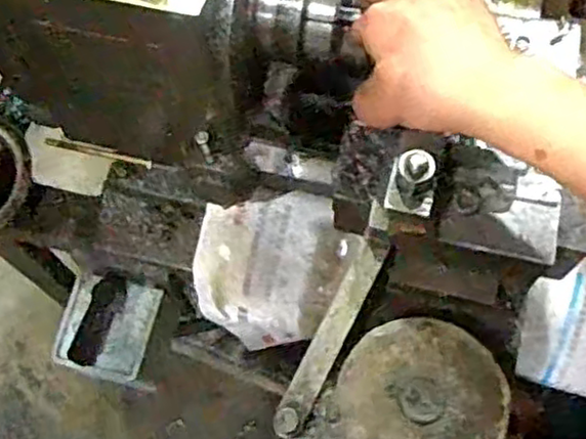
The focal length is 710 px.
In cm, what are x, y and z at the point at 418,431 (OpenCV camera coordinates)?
(7.4, 12.5, 42.2)

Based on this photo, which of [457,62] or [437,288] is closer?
[457,62]

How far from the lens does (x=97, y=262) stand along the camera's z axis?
688mm

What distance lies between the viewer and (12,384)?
1367 mm

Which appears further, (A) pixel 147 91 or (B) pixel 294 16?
(A) pixel 147 91

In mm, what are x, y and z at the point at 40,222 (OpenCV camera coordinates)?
(-243, 3, 673)

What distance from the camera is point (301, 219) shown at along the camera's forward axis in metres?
0.627

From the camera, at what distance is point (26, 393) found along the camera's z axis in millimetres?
1354

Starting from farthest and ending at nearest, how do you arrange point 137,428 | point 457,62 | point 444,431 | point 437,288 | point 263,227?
1. point 137,428
2. point 263,227
3. point 437,288
4. point 444,431
5. point 457,62

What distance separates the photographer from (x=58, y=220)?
675 mm

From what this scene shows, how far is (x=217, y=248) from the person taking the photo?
650mm

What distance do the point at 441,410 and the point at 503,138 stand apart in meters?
0.168

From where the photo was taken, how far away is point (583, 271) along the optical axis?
1.939 feet

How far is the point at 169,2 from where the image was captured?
1.279 feet

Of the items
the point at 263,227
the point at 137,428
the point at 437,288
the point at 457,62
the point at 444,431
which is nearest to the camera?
the point at 457,62

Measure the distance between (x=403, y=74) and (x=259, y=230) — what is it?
27.6 centimetres

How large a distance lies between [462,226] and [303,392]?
14.1 cm

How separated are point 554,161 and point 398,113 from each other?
8.8 centimetres

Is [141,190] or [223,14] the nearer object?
[223,14]

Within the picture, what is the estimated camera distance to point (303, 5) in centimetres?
44.7

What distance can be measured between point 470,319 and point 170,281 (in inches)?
12.80

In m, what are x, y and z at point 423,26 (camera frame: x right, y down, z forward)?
(0.071, -0.106, 0.387)

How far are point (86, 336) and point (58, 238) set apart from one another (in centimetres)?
9.8
